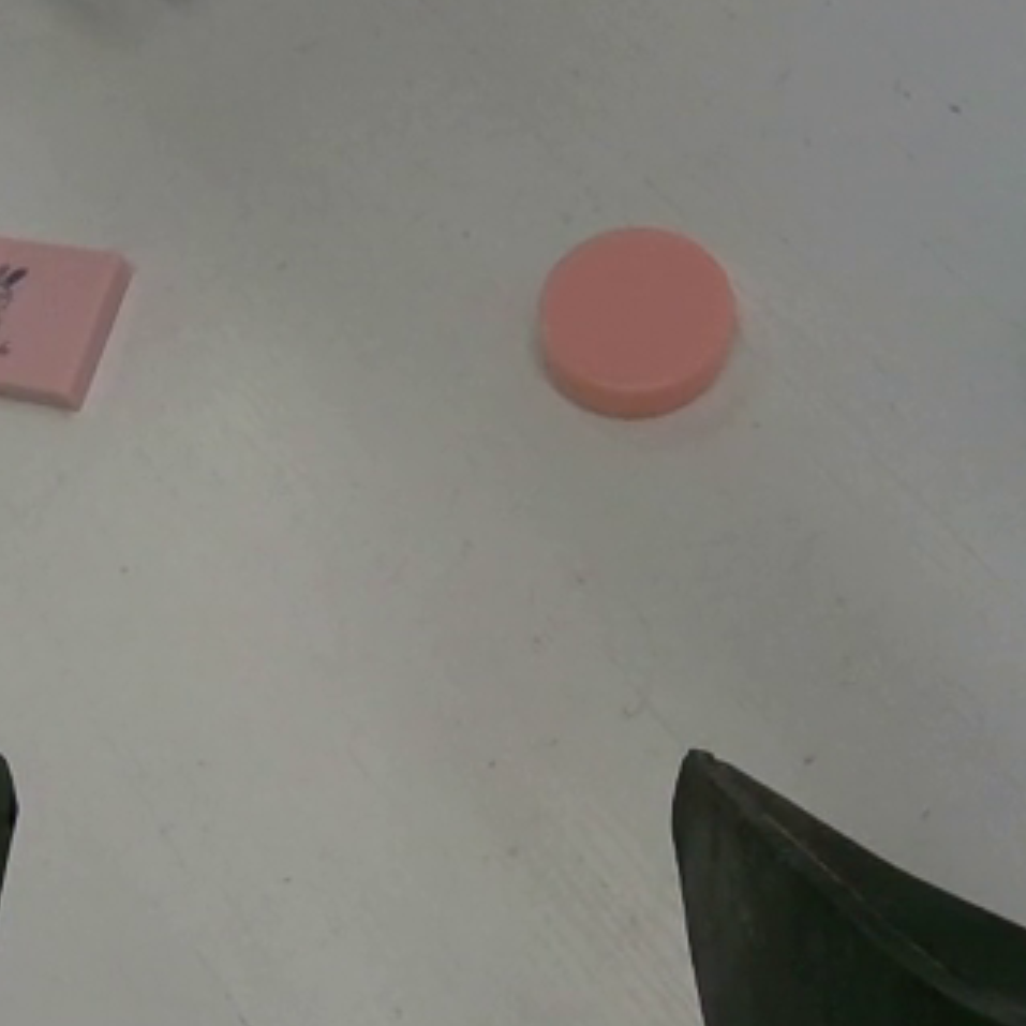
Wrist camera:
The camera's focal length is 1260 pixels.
Please work out how wide the pink disc at 638,307 is.
To grasp the pink disc at 638,307, the gripper must open about 5.4 centimeters.
Using depth, how far is the pink square compact at 1,316 from the pink disc at 638,307?
The real-world distance between the pink square compact at 1,316 and the pink disc at 638,307 is approximately 19.8 centimeters.
Work out how far the pink square compact at 1,316 is from the camera's viewpoint.
From where the picture was taken, the pink square compact at 1,316 is about 39.7 centimeters away.
